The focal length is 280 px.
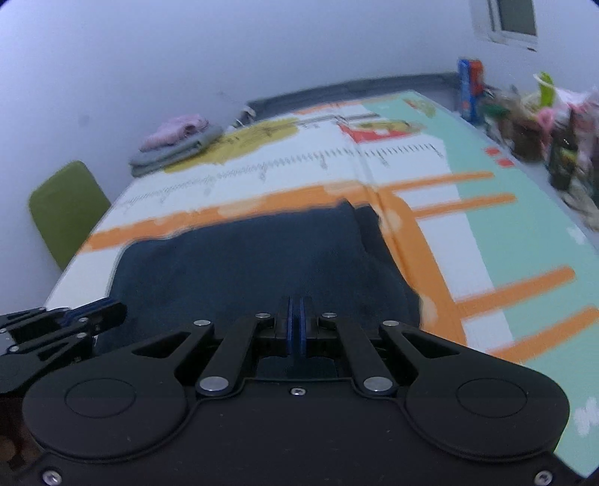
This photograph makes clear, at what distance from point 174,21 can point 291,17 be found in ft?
2.629

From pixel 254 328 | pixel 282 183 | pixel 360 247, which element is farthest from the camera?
pixel 282 183

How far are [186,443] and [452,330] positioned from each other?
245mm

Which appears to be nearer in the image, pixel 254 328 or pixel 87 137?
pixel 254 328

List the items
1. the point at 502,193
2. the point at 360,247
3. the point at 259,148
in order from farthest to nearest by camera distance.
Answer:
the point at 259,148, the point at 502,193, the point at 360,247

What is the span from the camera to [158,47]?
148.3 cm

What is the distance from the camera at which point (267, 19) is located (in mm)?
1429

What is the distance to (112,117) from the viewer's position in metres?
1.563

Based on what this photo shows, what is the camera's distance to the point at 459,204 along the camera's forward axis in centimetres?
34.3

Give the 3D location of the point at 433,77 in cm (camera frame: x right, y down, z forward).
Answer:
(96.4, -112.2, 157.6)

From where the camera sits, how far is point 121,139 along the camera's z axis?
1.654 meters

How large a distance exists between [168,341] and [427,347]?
0.256 feet

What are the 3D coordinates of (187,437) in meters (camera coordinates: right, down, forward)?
(-0.019, 0.036, 0.039)

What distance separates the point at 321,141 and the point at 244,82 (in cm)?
149.0

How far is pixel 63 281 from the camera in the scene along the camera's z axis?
0.412 metres

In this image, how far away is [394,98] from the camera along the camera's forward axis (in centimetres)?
81.6

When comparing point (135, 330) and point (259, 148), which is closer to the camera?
point (135, 330)

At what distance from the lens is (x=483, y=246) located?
0.912 ft

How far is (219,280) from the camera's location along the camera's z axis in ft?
0.835

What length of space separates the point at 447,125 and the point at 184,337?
681mm

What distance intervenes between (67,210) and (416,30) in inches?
90.38

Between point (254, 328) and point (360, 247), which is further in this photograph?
point (360, 247)

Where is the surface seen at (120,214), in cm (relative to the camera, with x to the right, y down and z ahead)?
(-40.4, -5.4, 56.2)
